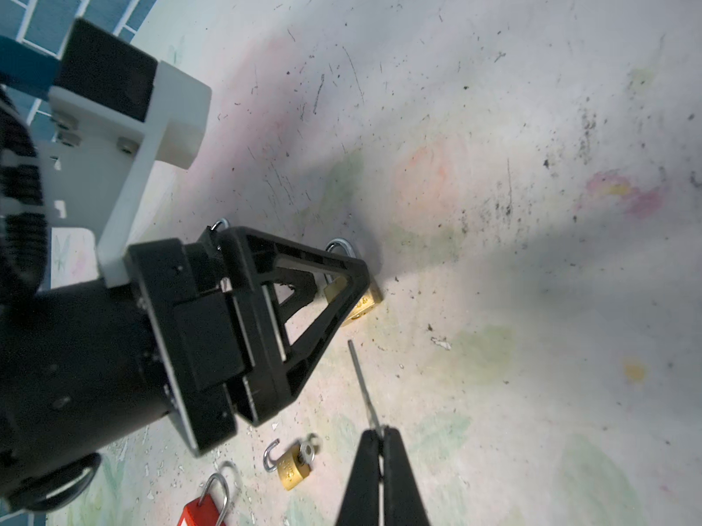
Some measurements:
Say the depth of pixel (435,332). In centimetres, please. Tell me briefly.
Pixel (435,332) sits about 16.1 centimetres away.

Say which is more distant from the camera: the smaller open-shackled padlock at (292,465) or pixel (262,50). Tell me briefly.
Pixel (262,50) is the more distant one.

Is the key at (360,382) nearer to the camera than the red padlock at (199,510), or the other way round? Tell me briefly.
The key.

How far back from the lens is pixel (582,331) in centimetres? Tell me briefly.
Pixel (582,331) sits about 12.1 centimetres away.

